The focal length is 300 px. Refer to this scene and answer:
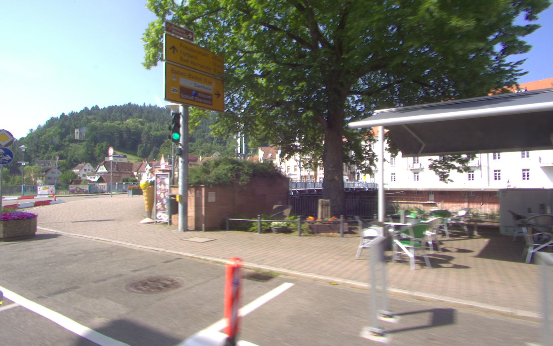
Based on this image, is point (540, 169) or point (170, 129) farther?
point (540, 169)

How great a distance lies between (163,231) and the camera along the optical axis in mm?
8843

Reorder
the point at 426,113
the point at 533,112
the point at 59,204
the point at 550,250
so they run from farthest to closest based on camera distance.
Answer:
the point at 59,204, the point at 550,250, the point at 426,113, the point at 533,112

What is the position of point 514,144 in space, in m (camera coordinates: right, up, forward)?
(6.80, 0.79, 8.78)

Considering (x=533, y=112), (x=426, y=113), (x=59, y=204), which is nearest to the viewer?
(x=533, y=112)

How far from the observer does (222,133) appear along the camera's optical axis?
1290 centimetres

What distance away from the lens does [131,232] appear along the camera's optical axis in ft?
28.8

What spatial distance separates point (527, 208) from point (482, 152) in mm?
1970

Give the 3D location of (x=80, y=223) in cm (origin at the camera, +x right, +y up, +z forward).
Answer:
(-679, -168, 1029)

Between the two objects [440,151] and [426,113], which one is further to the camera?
[440,151]

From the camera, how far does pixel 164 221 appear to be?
10627mm

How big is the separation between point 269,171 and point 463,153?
680 centimetres

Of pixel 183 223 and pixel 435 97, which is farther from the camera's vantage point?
pixel 435 97

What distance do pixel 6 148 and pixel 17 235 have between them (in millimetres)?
4418

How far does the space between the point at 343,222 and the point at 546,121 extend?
17.6ft

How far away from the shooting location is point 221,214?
985cm

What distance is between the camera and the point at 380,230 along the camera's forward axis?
703cm

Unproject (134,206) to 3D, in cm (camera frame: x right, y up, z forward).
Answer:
(-675, -154, 1418)

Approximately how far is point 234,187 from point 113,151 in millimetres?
13600

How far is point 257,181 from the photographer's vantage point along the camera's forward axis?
1110cm

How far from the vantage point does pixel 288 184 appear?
44.5ft

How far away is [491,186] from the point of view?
51.1 meters

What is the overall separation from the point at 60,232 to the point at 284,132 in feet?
28.6
